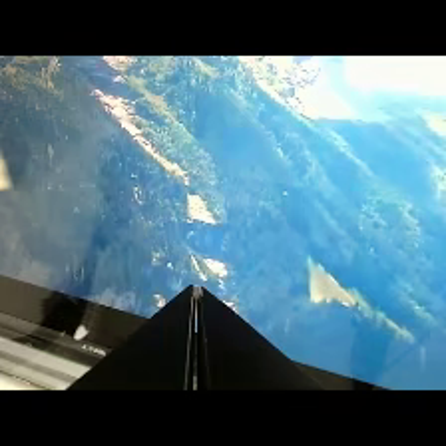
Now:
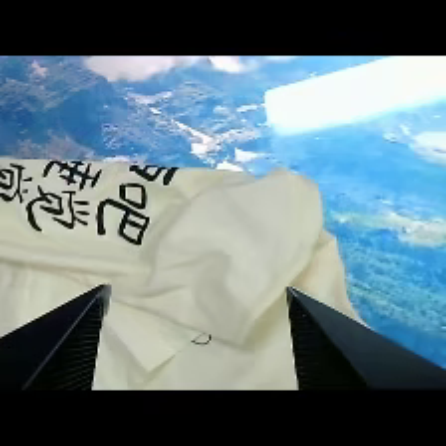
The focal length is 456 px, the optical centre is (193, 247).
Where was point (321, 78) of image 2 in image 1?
out of view
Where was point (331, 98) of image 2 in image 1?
out of view
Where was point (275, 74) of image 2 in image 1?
out of view
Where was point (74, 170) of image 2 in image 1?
out of view
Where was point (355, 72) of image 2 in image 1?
out of view
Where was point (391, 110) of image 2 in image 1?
out of view
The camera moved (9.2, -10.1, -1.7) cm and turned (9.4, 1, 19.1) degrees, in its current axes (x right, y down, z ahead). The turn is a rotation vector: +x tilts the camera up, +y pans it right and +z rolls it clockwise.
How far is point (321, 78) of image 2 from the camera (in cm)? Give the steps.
In image 1: out of view, so can't triangulate
Depth by eye: about 41.3 cm
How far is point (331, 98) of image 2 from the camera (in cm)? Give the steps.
In image 1: out of view, so can't triangulate
Depth by eye: about 40.9 cm
